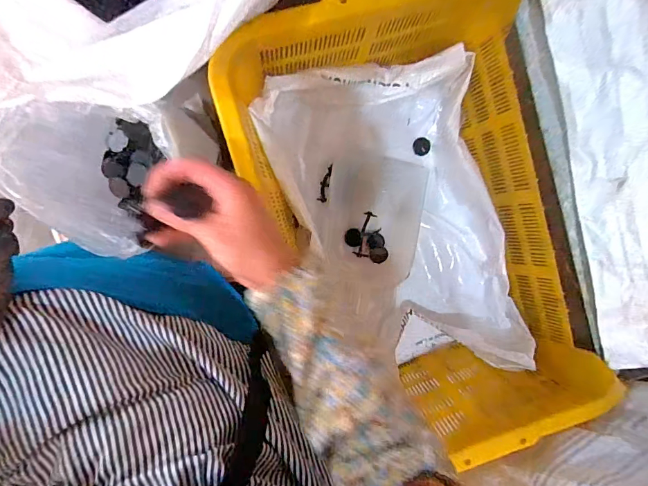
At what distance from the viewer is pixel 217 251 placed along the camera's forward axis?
324 mm

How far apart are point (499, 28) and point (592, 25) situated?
12.5cm

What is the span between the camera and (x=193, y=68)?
0.722 ft

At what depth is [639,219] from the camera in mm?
582

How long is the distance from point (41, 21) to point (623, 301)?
76.1cm

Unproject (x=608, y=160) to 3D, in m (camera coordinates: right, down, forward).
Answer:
(0.403, -0.117, 0.572)

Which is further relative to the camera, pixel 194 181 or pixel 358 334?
pixel 358 334

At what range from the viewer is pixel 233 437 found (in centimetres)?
37.5

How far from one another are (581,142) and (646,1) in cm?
17.9

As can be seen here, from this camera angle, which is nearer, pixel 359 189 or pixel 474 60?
pixel 474 60

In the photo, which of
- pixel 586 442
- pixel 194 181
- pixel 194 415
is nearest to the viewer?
pixel 194 181

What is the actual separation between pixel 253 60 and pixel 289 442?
464mm

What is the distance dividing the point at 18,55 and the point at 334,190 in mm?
551

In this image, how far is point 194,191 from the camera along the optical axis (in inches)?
12.73

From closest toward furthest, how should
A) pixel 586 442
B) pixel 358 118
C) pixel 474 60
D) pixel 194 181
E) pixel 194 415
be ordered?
pixel 194 181, pixel 194 415, pixel 586 442, pixel 474 60, pixel 358 118

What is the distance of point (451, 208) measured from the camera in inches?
31.28

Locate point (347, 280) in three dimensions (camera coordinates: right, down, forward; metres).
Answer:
(0.045, 0.071, 0.776)

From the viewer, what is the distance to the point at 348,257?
775 mm

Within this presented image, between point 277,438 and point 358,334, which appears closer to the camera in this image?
point 277,438

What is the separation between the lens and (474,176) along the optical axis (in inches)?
29.46

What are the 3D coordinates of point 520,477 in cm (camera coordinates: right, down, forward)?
(29.0, 34.5, 59.4)

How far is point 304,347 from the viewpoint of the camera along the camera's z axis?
340 millimetres

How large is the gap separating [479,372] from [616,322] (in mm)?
225
